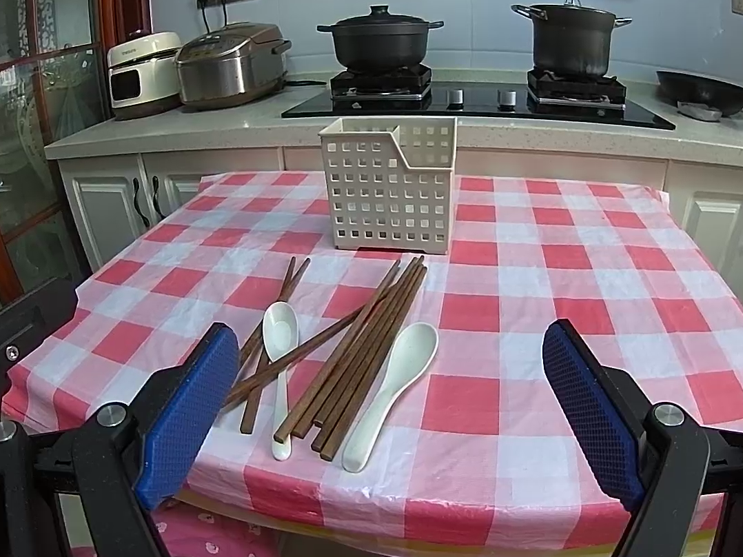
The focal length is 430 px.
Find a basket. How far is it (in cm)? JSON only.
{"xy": [389, 191], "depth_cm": 47.3}
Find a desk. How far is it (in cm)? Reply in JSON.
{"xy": [596, 312], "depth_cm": 37.7}
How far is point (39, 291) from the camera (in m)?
0.11
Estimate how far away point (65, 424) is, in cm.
28.1
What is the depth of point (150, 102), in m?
1.05
